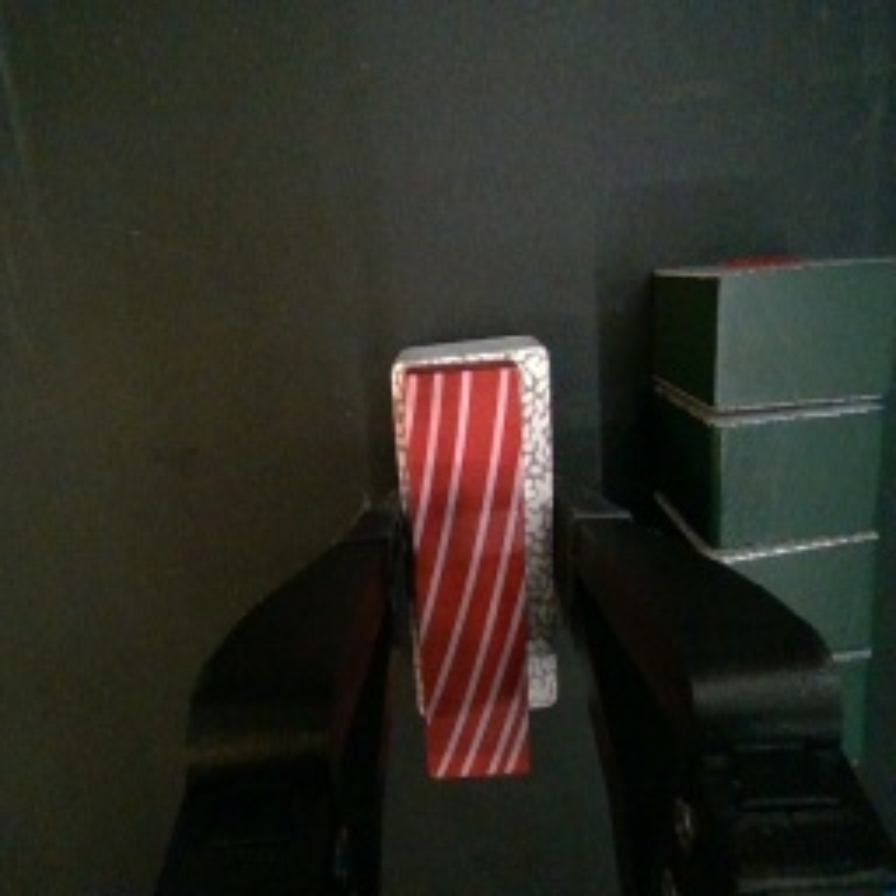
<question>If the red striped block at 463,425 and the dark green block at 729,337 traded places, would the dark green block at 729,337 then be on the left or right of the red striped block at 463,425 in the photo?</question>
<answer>Left.</answer>
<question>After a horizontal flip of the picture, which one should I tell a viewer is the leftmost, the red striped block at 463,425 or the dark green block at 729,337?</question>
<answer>The dark green block.</answer>
